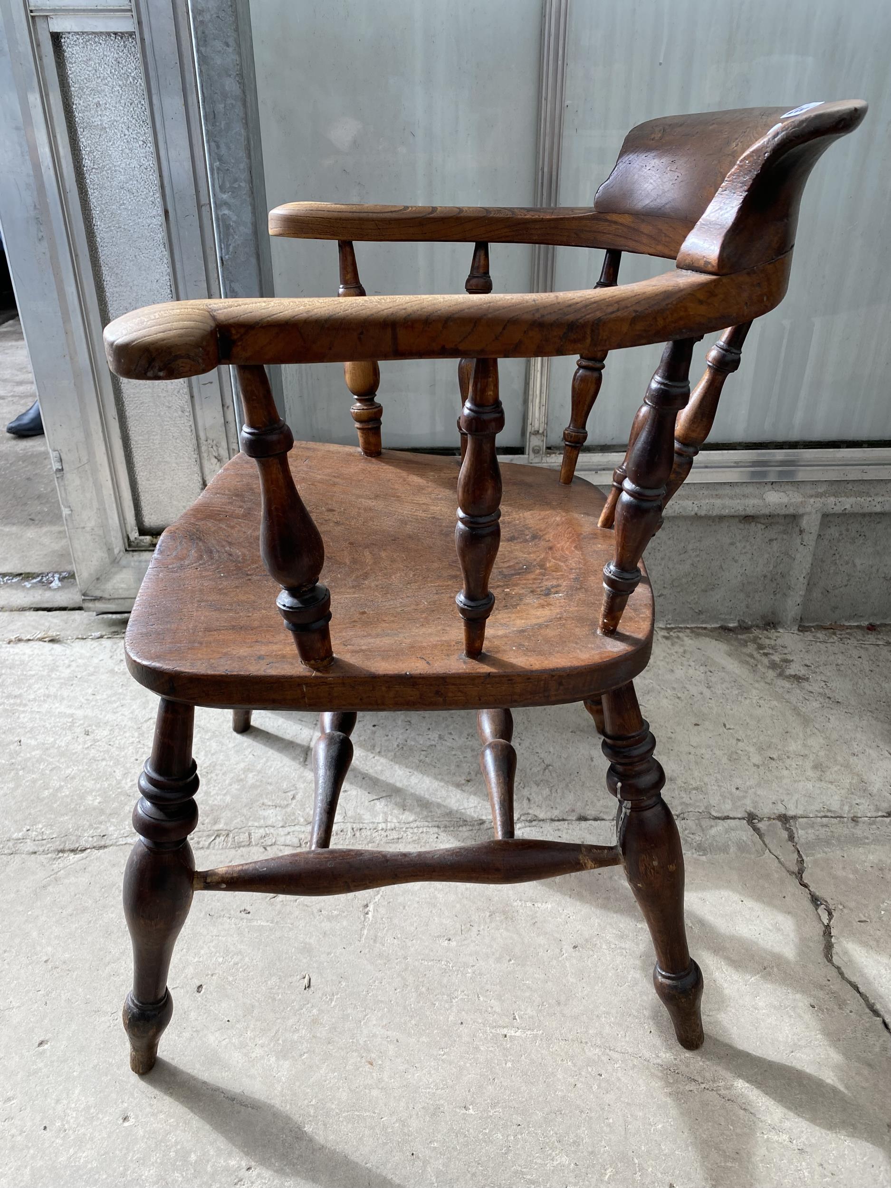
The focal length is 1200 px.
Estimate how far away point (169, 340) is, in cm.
74.8
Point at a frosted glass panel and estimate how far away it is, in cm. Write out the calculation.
Location: (129, 254)
Endpoints: (93, 33), (167, 522)
Size in the image = sqrt((167 - 93)**2 + (522 - 33)**2) = 495 px
Real size ~ 64.9 cm
Distance from the camera = focal length * real size / size in the image = 1200 * 64.9 / 495 = 157.3 cm
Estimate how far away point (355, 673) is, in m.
0.897
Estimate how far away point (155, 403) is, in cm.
168.7
